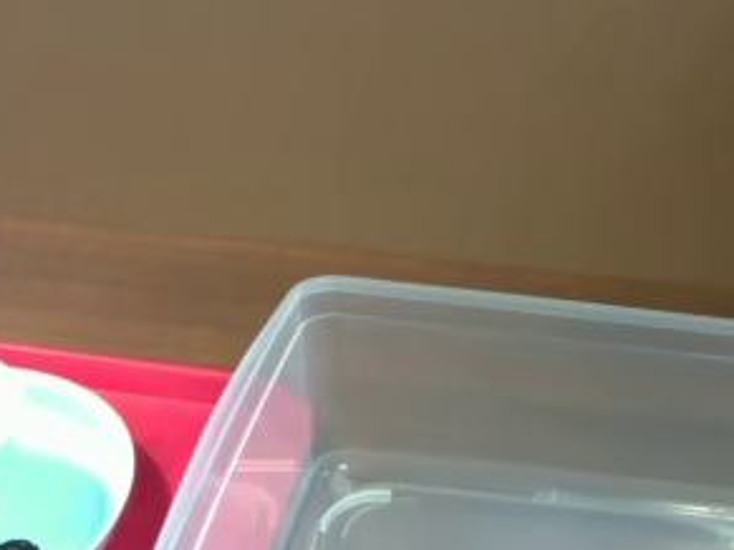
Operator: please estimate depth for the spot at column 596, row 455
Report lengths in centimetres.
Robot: The camera is separated from the spot at column 596, row 455 by 36.1 centimetres.
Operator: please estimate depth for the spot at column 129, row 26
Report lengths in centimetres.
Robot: The camera is separated from the spot at column 129, row 26 by 57.9 centimetres.
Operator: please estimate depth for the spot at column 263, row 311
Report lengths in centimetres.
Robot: The camera is separated from the spot at column 263, row 311 by 53.7 centimetres.
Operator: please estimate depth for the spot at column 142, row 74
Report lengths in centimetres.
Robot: The camera is separated from the spot at column 142, row 74 by 59.2 centimetres.
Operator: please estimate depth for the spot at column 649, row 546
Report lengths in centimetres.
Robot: The camera is separated from the spot at column 649, row 546 by 34.7 centimetres.
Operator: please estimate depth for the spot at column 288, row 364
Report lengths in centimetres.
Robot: The camera is separated from the spot at column 288, row 364 by 31.0 centimetres.
